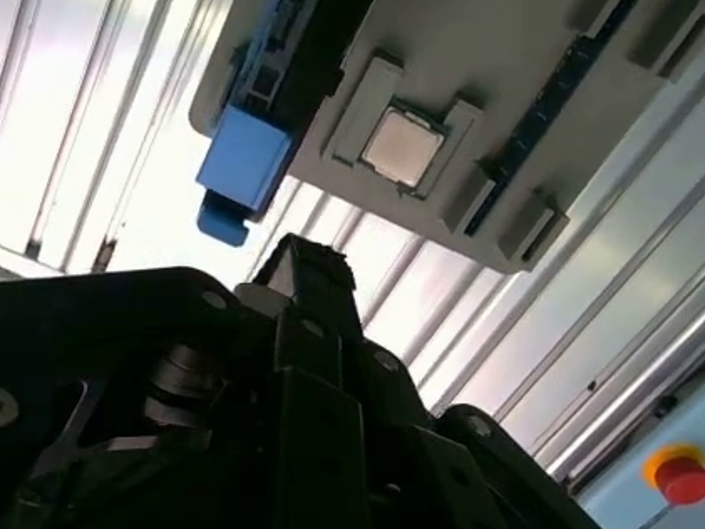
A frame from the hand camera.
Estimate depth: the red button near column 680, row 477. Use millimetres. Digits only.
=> 394
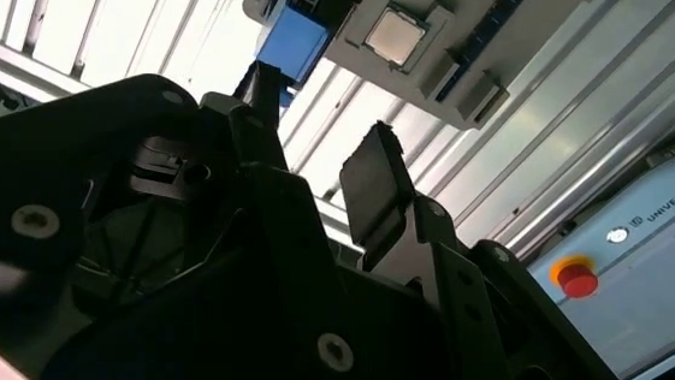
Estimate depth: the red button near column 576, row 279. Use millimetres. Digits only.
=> 402
